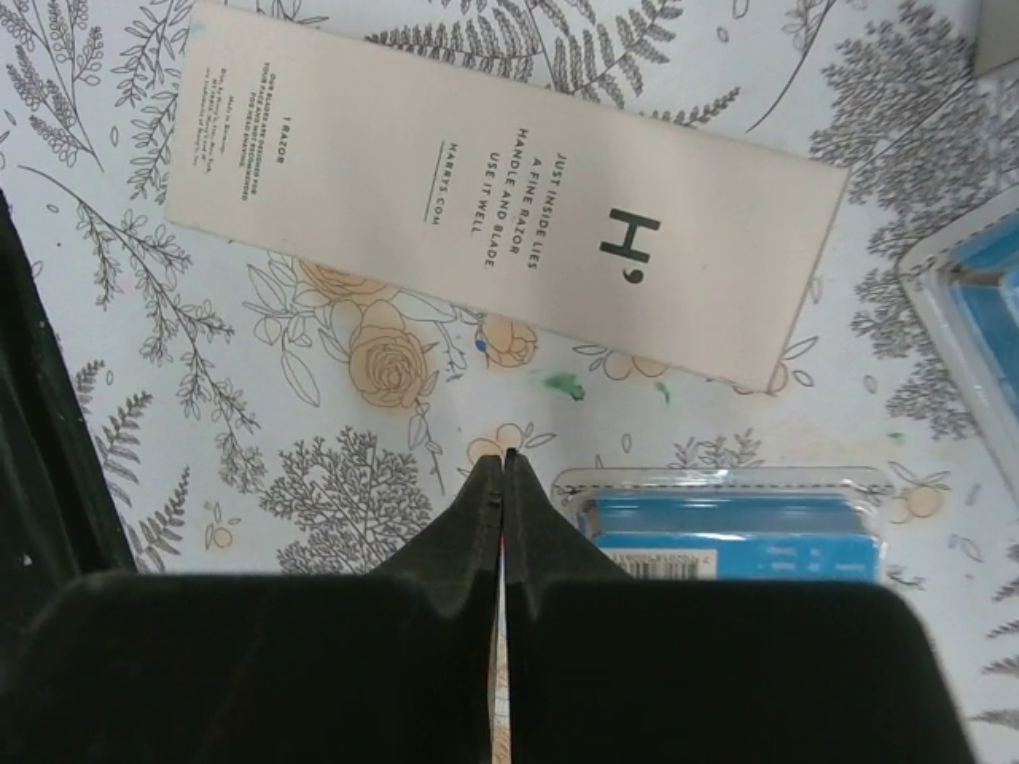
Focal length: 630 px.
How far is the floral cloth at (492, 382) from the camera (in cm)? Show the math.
Actual span ≈ 28.4 cm
Edges: (75, 382), (951, 382)
Apparent span = 951 − 75 = 876 px
Depth = focal length × actual span ÷ apparent span = 630 × 28.4 ÷ 876 = 20.4 cm
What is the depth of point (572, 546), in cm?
9.0
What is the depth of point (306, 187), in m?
0.191
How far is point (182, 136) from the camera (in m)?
0.194
